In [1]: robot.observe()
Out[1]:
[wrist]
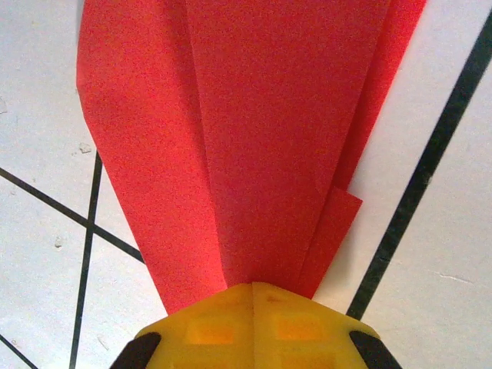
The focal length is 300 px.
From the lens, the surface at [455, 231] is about 6.8 cm away.
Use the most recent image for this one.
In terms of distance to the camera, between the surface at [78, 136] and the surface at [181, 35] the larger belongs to the surface at [78, 136].
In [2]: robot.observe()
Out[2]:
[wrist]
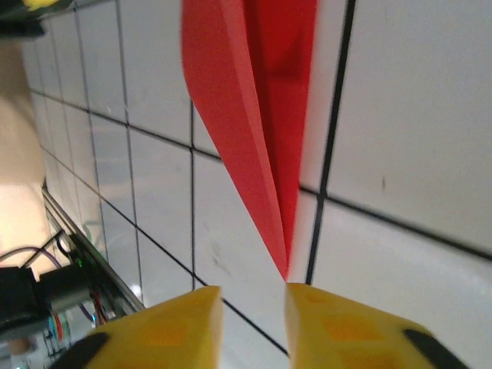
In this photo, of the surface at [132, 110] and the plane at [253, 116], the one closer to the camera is the plane at [253, 116].
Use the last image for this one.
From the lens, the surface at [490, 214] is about 9.1 cm away.
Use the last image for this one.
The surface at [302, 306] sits 7.3 cm from the camera.
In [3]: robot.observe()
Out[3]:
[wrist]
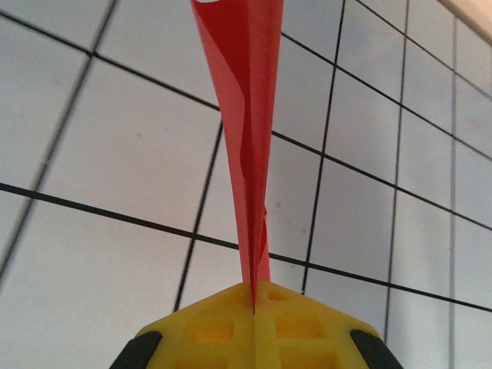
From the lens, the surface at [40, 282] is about 17.0 cm away.
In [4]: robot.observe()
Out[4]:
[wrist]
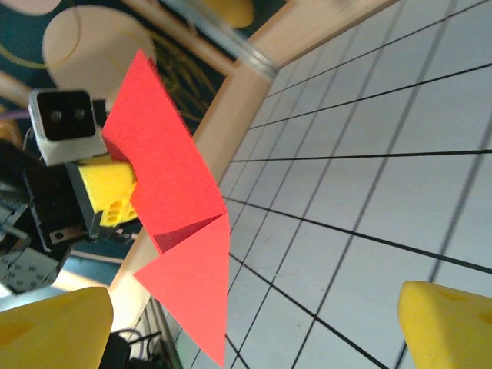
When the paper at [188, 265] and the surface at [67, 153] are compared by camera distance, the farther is the surface at [67, 153].
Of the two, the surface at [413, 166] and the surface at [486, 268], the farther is the surface at [413, 166].
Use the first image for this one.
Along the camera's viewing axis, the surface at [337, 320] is 6.7 cm out.
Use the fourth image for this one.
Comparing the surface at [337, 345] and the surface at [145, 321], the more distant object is the surface at [145, 321].
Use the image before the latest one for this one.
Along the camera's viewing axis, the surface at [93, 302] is 17.9 cm out.
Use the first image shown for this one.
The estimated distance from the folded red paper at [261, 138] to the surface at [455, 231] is 5.0 cm.
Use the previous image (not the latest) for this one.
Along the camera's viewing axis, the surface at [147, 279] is 19.5 cm out.
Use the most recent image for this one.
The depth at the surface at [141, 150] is 19.6 cm.
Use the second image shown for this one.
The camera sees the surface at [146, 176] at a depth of 25.9 cm.
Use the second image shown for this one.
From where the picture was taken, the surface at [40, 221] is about 67.8 cm away.
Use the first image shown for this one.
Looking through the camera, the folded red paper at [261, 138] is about 7.7 cm away.
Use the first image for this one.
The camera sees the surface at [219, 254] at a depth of 9.2 cm.
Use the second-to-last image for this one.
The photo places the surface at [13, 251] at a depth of 16.7 cm.
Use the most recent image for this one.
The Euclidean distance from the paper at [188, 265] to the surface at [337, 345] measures 19.1 cm.
